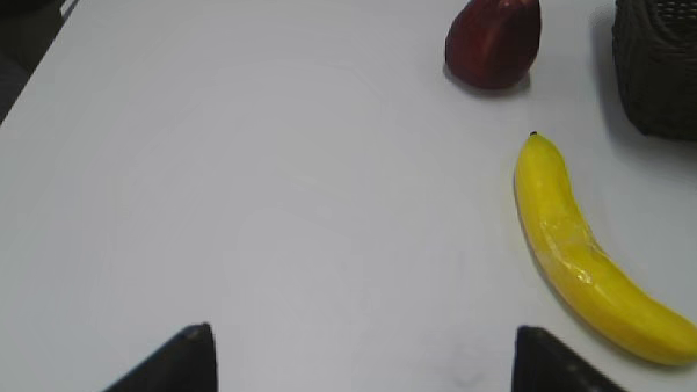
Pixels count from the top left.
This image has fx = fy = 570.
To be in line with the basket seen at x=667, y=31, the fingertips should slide 21.6 centimetres right.
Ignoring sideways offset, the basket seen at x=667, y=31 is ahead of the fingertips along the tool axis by 32.4 centimetres.
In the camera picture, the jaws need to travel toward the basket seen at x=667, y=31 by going up.
